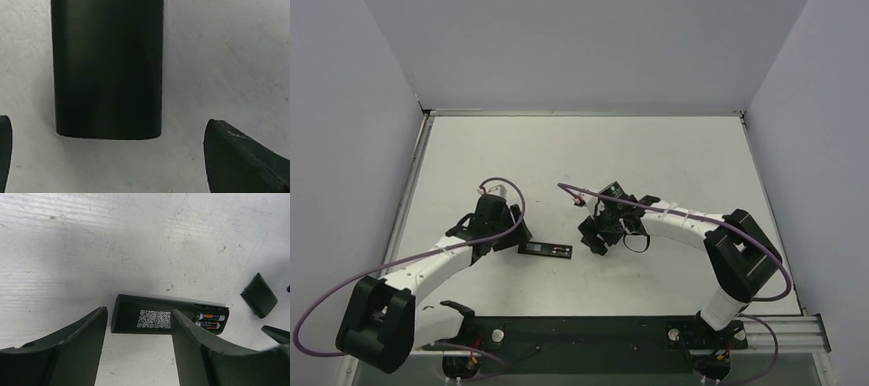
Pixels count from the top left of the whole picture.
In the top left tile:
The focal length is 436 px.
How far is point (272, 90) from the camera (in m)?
0.155
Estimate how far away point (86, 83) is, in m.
0.154
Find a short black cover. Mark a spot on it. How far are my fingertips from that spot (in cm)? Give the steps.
Where the fingertips would meet: at (106, 129), depth ≈ 14.9 cm
Short black cover: at (106, 50), depth ≈ 15.0 cm
Forward = object depth − fingertip depth = 15.0 − 14.9 = 0.1 cm
Right of the fingertips ≈ 0.0 cm
Down from the fingertips ≈ -2.7 cm
Straight-line distance = √(forward² + right² + down²) = √(0.1² + 0.0² + (-2.7)²) = 2.7 cm
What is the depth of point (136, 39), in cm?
14.9
